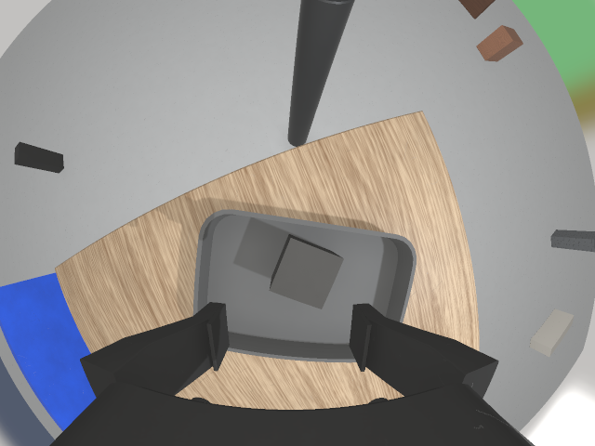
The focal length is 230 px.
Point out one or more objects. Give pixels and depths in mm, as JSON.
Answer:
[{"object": "tray", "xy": [284, 321], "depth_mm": 261}, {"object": "block", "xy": [305, 272], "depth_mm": 208}]

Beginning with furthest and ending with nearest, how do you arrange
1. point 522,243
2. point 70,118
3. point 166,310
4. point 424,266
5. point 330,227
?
point 522,243 → point 70,118 → point 424,266 → point 166,310 → point 330,227

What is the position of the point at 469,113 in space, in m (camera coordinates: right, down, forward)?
(1.114, -0.709, 1.110)

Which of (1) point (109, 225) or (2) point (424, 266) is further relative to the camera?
(1) point (109, 225)

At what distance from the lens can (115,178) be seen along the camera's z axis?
0.976 meters

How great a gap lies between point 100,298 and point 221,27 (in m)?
1.493

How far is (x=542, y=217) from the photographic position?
46.73 inches

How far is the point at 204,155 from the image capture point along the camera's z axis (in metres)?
1.012

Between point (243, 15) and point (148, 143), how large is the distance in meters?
0.968

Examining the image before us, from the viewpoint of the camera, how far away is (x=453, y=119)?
1100 mm

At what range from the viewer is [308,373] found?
0.878ft

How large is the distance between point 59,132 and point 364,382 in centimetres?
205.9

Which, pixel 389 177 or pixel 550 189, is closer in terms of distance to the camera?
pixel 389 177

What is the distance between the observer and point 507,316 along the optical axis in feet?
3.836

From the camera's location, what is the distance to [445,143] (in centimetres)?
109.7

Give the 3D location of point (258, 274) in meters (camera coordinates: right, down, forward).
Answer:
(-0.044, 0.059, 0.258)

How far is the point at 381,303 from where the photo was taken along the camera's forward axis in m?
0.269

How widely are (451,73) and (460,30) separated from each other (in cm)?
67.5
